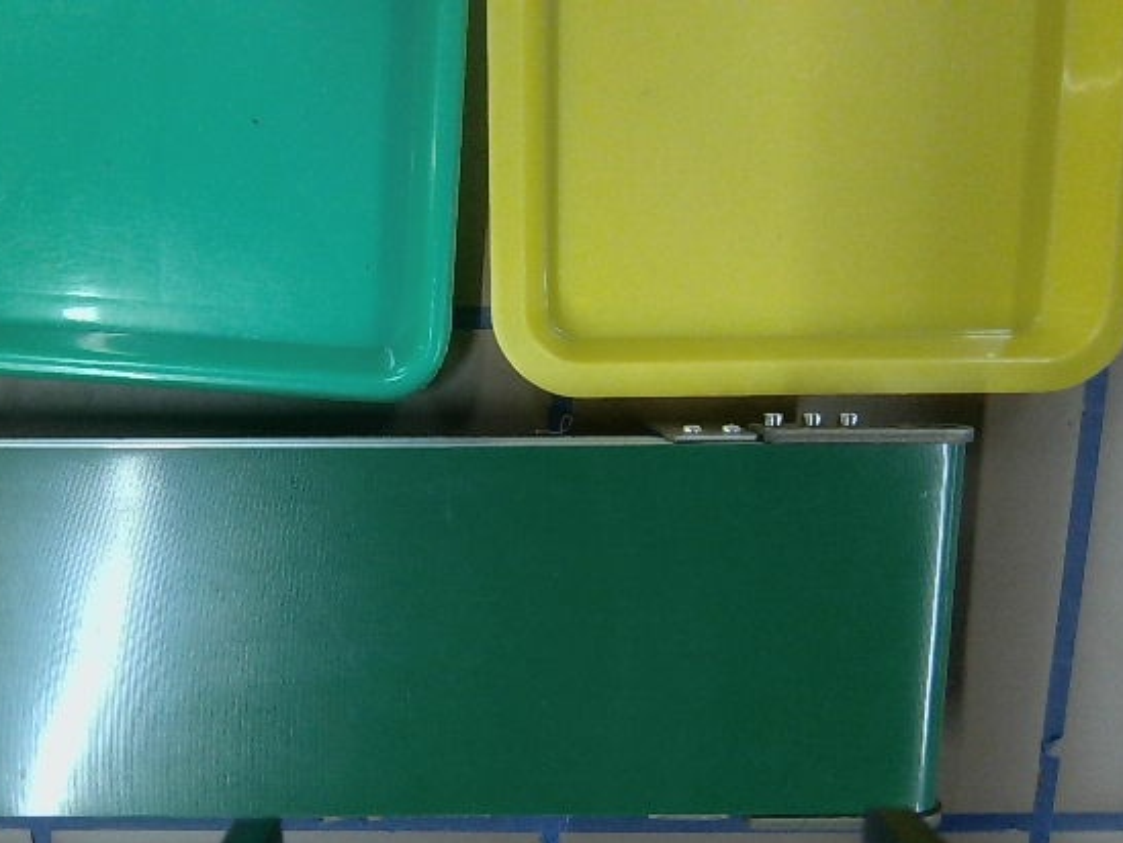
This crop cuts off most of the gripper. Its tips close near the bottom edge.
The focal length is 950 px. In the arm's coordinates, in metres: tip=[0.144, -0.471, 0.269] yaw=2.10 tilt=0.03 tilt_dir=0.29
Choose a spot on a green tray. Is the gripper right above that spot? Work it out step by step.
Green tray: pixel (191, 193)
Spot straight below the gripper: (534, 580)
Gap right in the picture ≈ -0.141 m
Gap up in the picture ≈ 0.158 m
Picture right, in the arm's axes = (cos(yaw), sin(yaw)) = (cos(2.10), sin(2.10)) = (-0.505, 0.863)
Picture up, in the arm's axes = (-sin(yaw), cos(yaw)) = (-0.863, -0.505)
Move = gap right · picture right + gap up · picture up = -0.141 · (-0.505, 0.863) + 0.158 · (-0.863, -0.505) = (-0.065, -0.201) m
Goal = tip + move = (0.144, -0.471) + (-0.065, -0.201) = (0.079, -0.672) m
Distance to move = √((-0.065)² + (-0.201)²) = 0.211 m
Lined up (within 0.02 m)? 0.211 ≥ 0.02, so no
